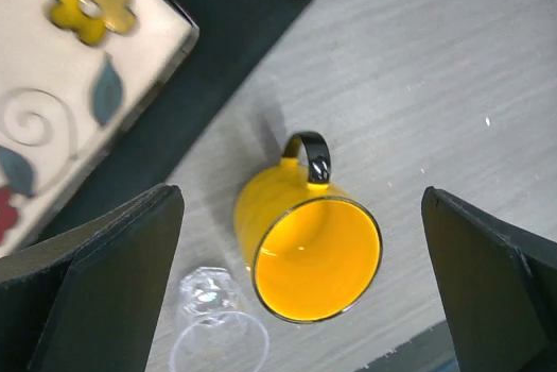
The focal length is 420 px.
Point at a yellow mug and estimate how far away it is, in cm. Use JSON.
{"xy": [310, 246], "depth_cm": 34.4}
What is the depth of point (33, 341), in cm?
6.8
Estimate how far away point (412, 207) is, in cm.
38.6
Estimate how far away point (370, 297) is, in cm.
39.4
